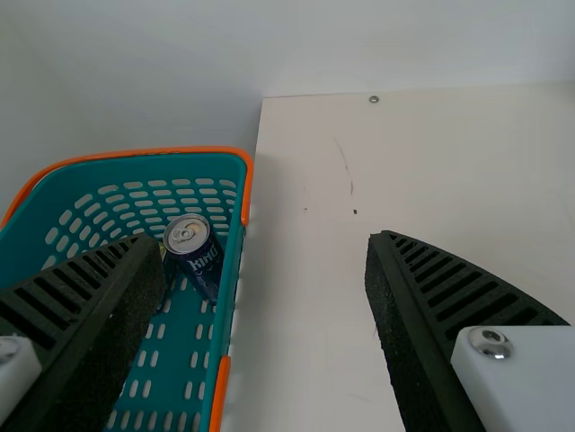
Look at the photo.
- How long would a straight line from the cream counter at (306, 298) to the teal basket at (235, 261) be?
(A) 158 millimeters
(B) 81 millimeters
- B
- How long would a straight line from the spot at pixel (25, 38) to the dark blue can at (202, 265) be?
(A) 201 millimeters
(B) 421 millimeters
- B
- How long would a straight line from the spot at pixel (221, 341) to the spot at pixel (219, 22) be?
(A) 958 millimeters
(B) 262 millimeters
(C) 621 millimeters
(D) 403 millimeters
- D
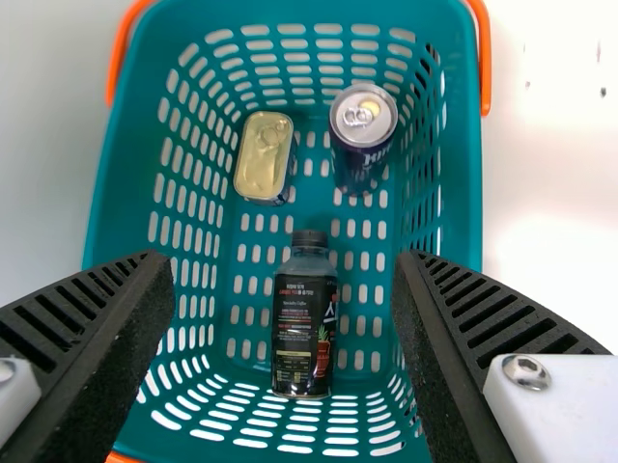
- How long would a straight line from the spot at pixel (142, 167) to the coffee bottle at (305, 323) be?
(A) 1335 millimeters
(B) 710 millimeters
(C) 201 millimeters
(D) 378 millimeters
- C
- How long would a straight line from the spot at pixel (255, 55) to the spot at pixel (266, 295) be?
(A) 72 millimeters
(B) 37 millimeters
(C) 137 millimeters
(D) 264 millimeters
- D
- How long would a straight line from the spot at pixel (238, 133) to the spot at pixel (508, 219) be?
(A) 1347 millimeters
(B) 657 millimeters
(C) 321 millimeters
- C
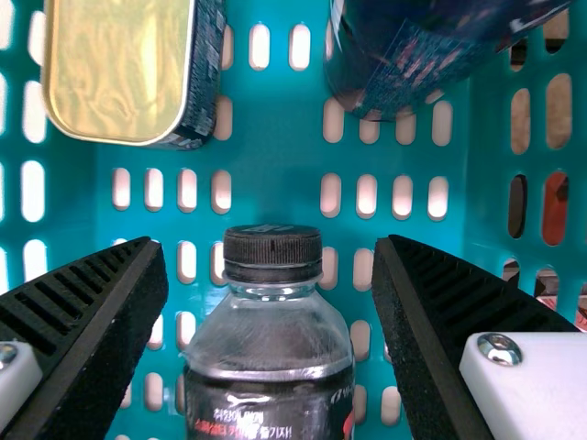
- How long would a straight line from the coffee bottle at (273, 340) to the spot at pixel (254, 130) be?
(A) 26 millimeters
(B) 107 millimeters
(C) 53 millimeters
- B
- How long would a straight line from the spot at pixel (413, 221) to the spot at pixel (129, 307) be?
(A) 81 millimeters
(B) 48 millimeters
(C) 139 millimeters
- C
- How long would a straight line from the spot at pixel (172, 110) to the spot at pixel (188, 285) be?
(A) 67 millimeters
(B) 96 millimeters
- B
